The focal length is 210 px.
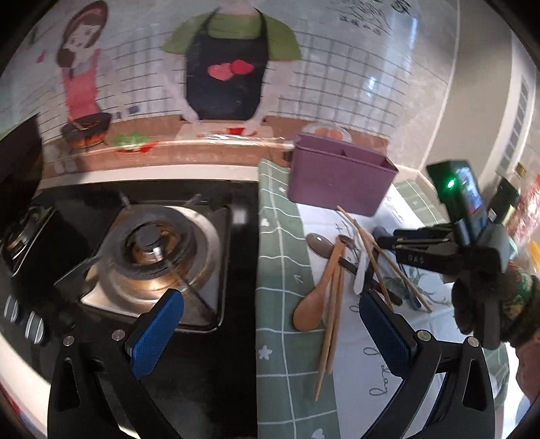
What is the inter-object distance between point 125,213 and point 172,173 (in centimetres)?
14.8

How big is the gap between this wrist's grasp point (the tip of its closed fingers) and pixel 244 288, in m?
0.11

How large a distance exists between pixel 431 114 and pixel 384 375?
578 millimetres

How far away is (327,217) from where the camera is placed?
0.35 m

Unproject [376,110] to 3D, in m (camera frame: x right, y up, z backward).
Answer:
(0.238, 0.265, -0.371)

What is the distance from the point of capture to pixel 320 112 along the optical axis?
0.38 metres

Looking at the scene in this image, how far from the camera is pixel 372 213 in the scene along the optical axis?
0.36 m

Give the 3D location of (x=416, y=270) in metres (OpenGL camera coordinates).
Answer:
(0.247, -0.072, -0.284)

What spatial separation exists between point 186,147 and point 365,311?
1.466ft

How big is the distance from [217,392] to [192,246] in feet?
0.56

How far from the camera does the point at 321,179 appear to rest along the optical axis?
1.075ft

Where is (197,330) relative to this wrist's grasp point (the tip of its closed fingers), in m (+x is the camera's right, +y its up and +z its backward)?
(-0.075, -0.071, -0.056)

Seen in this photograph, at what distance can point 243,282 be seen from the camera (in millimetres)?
238

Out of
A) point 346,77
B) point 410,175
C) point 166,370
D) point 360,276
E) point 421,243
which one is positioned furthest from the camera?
point 410,175

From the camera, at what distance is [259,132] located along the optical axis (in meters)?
0.41

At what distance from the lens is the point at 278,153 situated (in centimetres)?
43.4

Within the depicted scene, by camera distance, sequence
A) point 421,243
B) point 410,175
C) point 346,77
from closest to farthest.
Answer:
point 421,243
point 346,77
point 410,175

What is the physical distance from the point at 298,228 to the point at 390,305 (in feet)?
0.58

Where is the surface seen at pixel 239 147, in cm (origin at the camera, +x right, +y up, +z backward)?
(-6.7, 17.3, -42.0)

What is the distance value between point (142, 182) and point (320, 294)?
0.39 m

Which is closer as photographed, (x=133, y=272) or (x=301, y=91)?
(x=133, y=272)

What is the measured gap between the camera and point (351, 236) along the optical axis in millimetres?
325

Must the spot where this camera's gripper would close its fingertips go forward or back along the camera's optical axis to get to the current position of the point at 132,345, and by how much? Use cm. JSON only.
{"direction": "back", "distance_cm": 7.4}

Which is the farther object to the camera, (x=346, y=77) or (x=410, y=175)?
(x=410, y=175)

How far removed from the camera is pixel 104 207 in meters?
0.30

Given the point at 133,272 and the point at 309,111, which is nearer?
the point at 133,272

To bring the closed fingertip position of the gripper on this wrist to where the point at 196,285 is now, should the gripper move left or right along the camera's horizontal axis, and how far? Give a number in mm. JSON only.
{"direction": "left", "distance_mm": 86}
